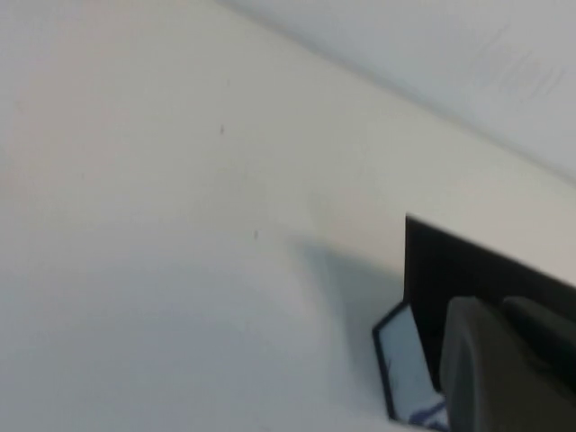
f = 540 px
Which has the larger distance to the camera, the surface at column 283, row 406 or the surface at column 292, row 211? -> Probably the surface at column 292, row 211.
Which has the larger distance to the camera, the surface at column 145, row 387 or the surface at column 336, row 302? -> Probably the surface at column 336, row 302.
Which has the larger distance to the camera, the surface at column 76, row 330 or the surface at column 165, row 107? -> Probably the surface at column 165, row 107.
